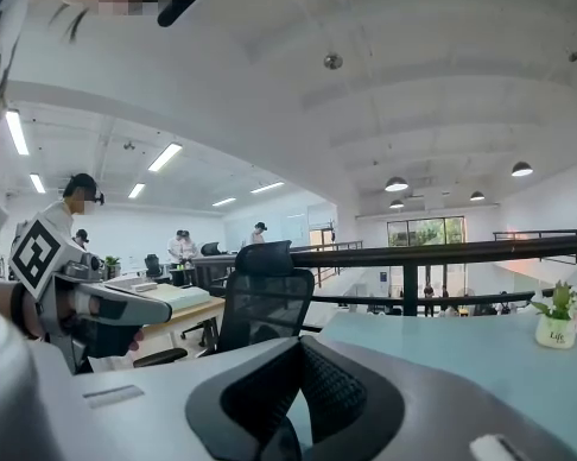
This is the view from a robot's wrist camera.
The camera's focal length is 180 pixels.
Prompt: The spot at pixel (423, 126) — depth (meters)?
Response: roughly 3.074 m

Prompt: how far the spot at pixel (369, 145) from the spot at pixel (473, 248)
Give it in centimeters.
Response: roughly 437.6 cm

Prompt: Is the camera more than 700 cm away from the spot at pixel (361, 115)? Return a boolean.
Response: false

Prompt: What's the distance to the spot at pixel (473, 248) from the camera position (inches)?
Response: roughly 18.5 in

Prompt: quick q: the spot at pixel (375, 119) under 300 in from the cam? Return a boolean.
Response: true

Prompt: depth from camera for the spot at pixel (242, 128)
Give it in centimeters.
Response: roughly 196.3 cm

